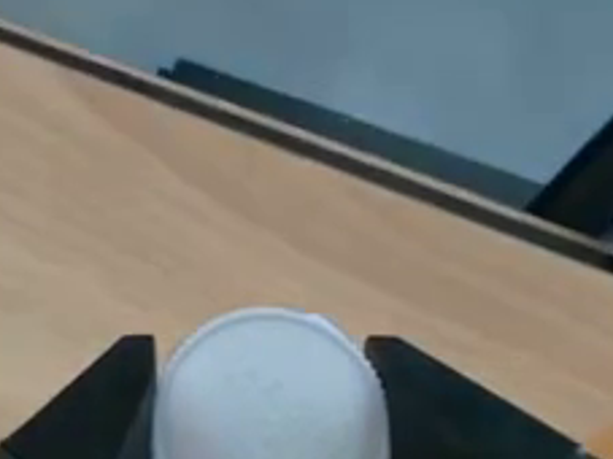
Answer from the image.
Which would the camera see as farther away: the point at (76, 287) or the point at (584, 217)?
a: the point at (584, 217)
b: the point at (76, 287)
a: the point at (584, 217)
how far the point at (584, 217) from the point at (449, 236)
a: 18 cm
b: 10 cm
b: 10 cm
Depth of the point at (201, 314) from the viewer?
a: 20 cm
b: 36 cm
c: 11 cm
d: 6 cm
a: 20 cm
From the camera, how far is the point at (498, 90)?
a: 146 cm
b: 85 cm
a: 146 cm
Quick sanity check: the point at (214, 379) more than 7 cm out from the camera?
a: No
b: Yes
b: Yes
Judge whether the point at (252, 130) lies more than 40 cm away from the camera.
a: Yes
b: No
b: No
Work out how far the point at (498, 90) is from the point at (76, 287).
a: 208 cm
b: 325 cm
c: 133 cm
c: 133 cm
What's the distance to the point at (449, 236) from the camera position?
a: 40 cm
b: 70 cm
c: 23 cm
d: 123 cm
c: 23 cm
